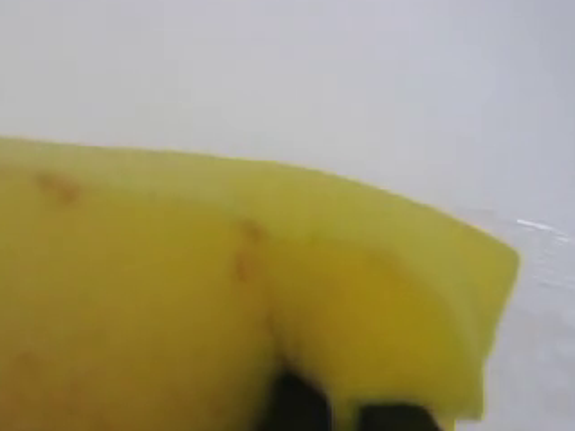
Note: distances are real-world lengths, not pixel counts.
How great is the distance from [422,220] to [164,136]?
0.152 feet

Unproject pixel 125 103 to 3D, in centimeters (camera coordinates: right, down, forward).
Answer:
(-2.6, -1.8, 14.7)

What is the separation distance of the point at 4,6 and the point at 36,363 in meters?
0.056

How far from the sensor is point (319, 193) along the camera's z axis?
14.9cm

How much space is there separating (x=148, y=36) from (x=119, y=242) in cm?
3.6

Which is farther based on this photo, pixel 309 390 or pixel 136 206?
pixel 136 206

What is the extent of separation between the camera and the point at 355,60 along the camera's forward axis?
6.00 inches

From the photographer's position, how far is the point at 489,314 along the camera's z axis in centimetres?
15.7

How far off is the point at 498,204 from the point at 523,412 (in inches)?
1.53

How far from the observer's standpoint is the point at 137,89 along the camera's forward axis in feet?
0.483

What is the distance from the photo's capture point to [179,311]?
0.133 meters

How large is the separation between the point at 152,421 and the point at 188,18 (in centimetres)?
6.5

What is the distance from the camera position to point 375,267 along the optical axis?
0.137 meters

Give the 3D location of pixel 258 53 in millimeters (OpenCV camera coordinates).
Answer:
(-5, -27, 150)

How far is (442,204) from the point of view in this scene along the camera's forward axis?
0.157 metres

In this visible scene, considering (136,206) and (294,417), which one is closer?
(294,417)

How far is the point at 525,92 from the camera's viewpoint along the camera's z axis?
15.8cm

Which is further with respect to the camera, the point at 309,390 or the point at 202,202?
the point at 202,202

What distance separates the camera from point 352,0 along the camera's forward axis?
15.2 centimetres

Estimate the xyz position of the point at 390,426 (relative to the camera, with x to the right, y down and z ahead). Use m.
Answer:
(0.011, 0.023, 0.096)
